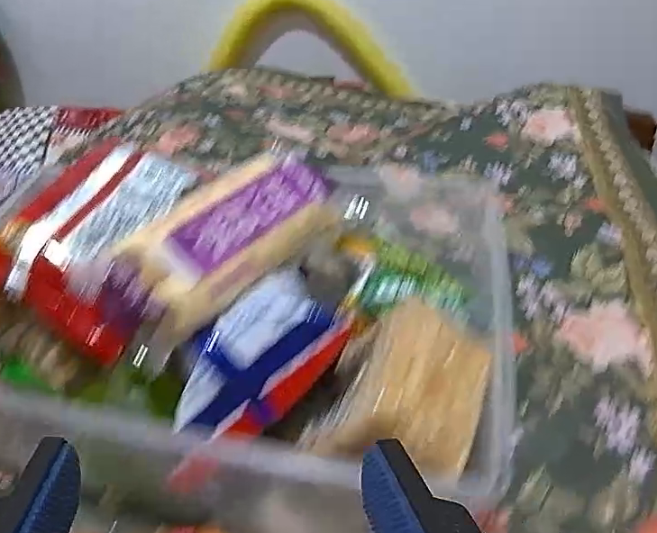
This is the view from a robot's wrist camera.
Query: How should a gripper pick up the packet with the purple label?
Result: Grip it gently across its narrow sides and lift it slowly, so the wrapper and contents aren't crushed.
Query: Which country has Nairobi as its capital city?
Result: Nairobi is the capital of Kenya.
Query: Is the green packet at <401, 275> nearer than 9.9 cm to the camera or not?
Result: no
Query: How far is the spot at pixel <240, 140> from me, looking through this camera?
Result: about 46.1 cm
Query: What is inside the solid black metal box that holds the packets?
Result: The box is not black metal but clear, see-through plastic, and it holds assorted packets.
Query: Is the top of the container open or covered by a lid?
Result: Open, with no lid on
